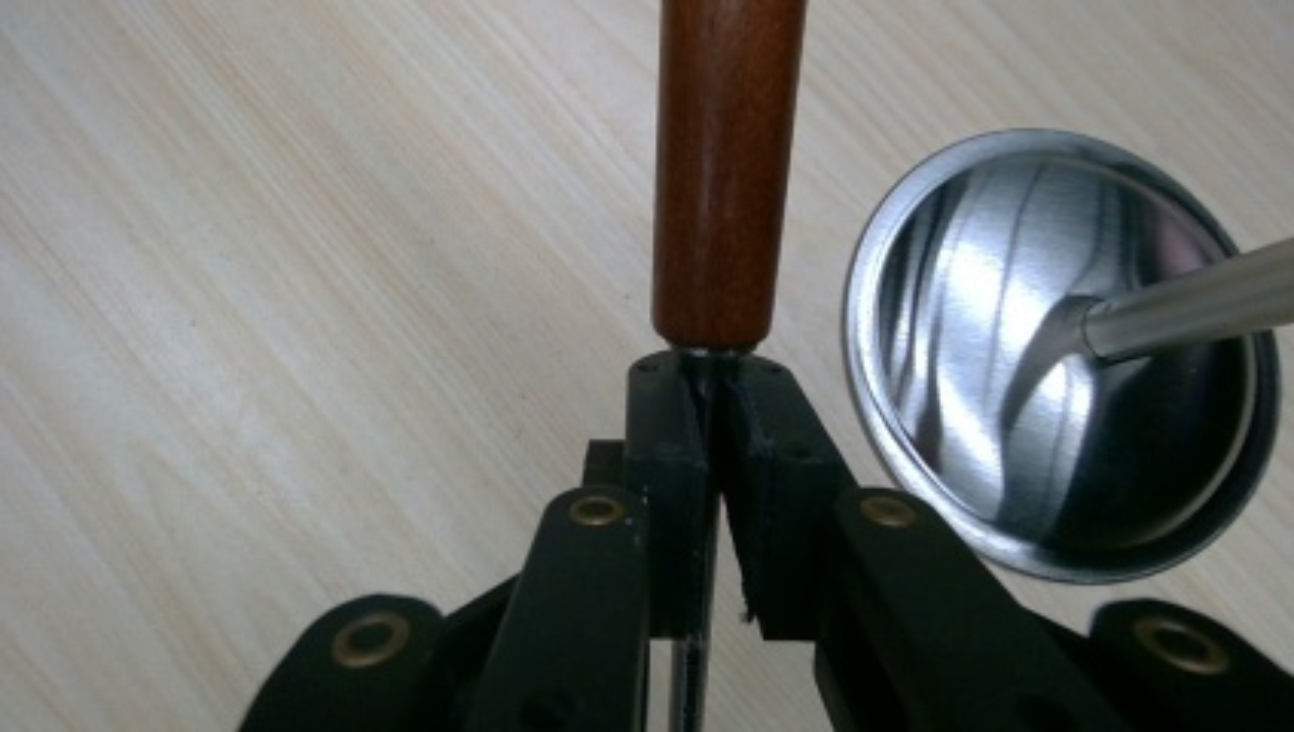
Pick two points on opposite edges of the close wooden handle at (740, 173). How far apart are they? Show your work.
True size ≈ 1.7 cm
Opposite edges: (658, 170), (786, 176)
Size in the image = √((786 - 658)² + (176 - 170)²) = 128 px
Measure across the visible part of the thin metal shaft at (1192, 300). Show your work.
True size ≈ 1.8 cm
Opposite edges: (1184, 274), (1206, 341)
Size in the image = √((1206 - 1184)² + (341 - 274)²) = 71 px
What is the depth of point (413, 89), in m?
0.207
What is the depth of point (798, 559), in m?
0.076
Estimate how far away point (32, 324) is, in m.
0.184
